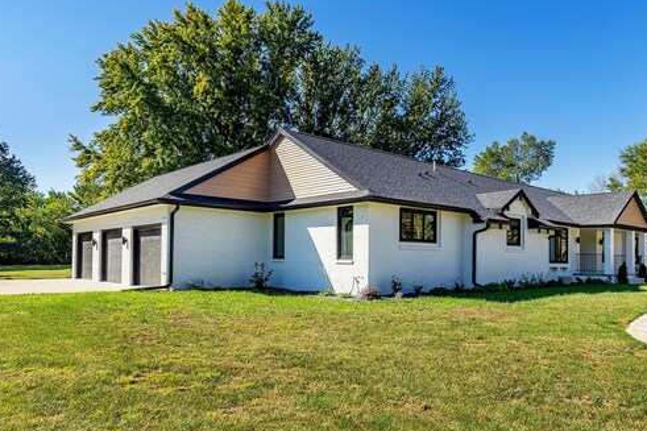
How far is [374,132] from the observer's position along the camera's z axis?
37568 millimetres

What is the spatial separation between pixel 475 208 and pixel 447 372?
1169 cm

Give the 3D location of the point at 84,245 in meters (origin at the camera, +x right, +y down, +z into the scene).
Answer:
(-11.59, 1.48, 23.89)

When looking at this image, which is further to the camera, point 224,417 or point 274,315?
point 274,315

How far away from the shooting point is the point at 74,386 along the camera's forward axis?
5057 mm

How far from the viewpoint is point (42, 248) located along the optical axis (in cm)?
4430

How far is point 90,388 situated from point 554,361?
18.1 ft

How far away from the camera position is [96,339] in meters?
7.43

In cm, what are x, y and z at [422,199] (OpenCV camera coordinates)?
(325, -52, 1513)

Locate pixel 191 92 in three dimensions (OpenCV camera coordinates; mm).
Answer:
(-8493, -7969, 31233)

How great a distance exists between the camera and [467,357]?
20.3ft

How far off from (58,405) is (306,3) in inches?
1336

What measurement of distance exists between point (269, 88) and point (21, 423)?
99.9ft

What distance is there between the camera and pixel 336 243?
1498 centimetres

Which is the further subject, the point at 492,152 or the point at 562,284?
the point at 492,152

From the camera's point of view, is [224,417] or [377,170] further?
[377,170]

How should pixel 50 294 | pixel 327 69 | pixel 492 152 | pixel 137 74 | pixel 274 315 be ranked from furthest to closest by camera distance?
1. pixel 492 152
2. pixel 327 69
3. pixel 137 74
4. pixel 50 294
5. pixel 274 315

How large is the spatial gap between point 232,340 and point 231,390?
2464 mm

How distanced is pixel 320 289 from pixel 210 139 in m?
20.1

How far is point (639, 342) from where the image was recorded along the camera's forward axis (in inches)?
286

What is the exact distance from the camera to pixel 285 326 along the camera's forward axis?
864cm

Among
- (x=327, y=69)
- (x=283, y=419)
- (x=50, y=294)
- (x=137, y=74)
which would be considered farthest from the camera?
(x=327, y=69)

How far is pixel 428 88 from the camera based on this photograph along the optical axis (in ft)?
129
